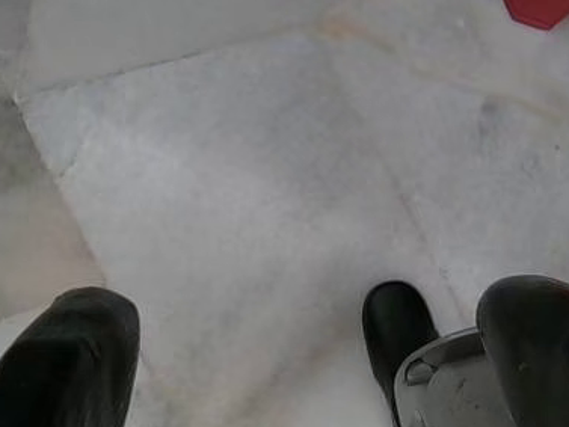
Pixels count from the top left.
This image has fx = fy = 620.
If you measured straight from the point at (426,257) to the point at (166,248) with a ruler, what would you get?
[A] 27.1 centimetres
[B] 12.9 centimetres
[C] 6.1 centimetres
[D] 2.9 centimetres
A
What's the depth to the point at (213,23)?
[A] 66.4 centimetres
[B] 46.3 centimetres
A
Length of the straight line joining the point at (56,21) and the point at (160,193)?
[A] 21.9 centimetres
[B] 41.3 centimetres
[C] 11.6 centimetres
A
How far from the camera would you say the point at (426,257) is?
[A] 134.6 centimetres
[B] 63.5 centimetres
B
